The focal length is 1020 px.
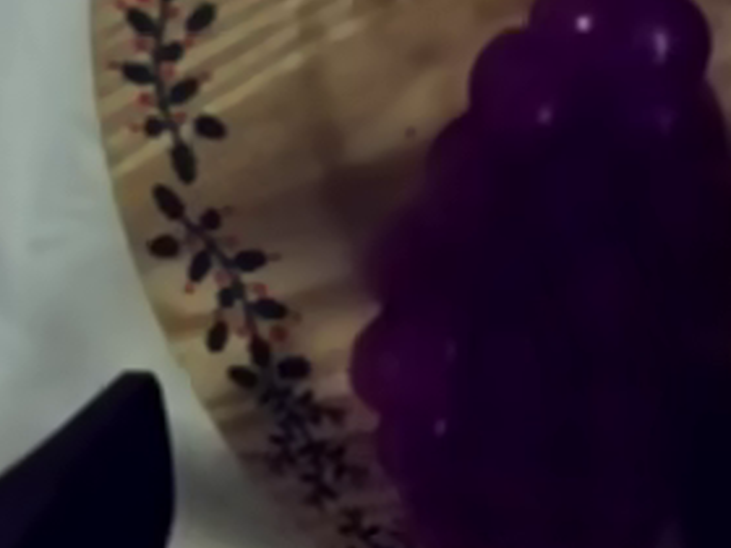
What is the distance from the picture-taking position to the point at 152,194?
9.09 inches

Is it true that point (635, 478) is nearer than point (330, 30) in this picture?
Yes

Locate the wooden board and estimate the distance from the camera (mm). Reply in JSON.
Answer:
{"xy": [306, 16], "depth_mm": 212}

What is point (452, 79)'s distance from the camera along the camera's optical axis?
0.21 metres

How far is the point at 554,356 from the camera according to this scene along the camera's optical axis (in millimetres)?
162

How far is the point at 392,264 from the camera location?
0.17 m

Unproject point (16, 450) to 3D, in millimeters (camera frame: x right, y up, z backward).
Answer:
(-102, -53, -281)

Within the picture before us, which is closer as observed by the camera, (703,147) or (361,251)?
(703,147)

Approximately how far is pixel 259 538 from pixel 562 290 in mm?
128

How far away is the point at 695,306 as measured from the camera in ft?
0.52

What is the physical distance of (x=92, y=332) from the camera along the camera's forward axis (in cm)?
26.0

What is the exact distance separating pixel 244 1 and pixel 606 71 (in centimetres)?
9.0

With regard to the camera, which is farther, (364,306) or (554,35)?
(364,306)

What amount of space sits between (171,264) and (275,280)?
0.086 ft

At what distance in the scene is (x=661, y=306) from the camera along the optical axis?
15.8 cm

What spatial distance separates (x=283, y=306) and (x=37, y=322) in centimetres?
8.2

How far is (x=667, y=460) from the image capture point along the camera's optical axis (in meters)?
0.16

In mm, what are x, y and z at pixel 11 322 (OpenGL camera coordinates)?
(-99, -14, -270)
